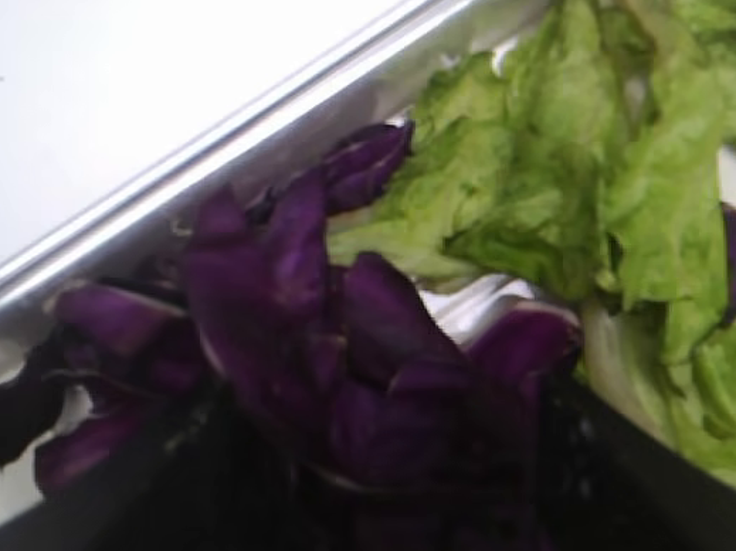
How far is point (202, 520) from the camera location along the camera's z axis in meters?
0.103

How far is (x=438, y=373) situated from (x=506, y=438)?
0.019m

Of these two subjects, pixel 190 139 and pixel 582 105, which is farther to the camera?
pixel 190 139

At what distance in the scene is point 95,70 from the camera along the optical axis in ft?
0.491

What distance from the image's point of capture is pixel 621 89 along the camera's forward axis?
0.412 ft

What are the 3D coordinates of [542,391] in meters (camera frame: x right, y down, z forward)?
(0.029, 0.019, 0.115)

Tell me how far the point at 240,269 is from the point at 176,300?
12 mm

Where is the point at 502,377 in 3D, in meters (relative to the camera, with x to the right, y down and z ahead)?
(0.027, 0.020, 0.139)

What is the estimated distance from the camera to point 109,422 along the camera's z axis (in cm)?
13.3

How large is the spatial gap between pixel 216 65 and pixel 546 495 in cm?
10.8

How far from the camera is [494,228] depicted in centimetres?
13.1

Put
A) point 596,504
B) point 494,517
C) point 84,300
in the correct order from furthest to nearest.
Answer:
point 494,517
point 84,300
point 596,504

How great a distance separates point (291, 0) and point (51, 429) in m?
0.101

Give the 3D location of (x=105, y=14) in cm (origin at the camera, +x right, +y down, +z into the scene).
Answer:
(-5.6, -5.6, 15.0)

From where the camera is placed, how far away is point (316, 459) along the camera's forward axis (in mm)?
126

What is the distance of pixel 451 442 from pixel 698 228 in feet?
0.201

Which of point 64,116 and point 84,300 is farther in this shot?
point 64,116

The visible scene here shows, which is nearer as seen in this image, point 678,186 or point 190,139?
point 678,186

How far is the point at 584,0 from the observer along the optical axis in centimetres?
13.5

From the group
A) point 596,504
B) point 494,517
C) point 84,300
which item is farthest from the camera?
point 494,517

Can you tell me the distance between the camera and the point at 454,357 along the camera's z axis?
0.445 ft

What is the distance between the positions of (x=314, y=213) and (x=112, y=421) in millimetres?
54

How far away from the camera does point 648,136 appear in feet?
0.405
